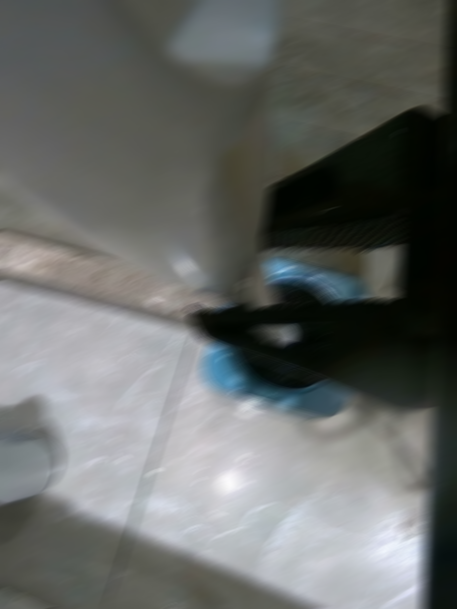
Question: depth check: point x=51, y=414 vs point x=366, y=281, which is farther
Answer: point x=51, y=414

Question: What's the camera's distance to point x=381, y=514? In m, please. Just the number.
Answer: 0.399

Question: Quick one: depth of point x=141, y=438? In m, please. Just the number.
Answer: 0.435

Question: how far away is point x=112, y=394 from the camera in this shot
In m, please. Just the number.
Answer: 0.451

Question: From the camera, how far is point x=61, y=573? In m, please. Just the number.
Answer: 0.395

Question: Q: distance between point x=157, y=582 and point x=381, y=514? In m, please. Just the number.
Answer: 0.232

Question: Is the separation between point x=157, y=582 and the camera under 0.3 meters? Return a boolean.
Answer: False

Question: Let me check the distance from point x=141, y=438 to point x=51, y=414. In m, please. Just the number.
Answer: 0.106

